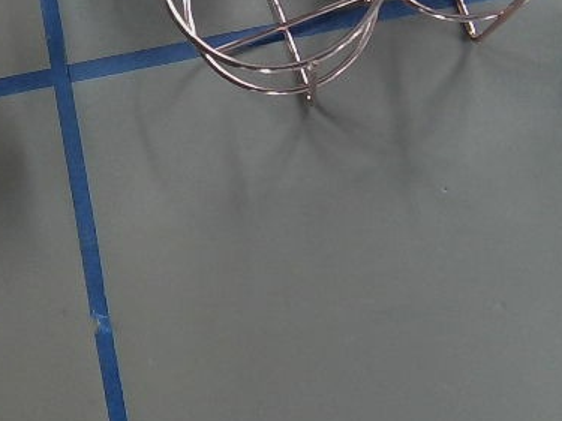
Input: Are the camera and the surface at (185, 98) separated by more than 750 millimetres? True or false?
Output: False.
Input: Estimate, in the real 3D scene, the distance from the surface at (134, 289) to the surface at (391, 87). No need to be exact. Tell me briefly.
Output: Best guess: 173 millimetres.
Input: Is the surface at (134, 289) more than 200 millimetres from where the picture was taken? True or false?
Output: True.
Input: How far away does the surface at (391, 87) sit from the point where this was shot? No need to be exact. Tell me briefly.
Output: Estimated at 364 millimetres.
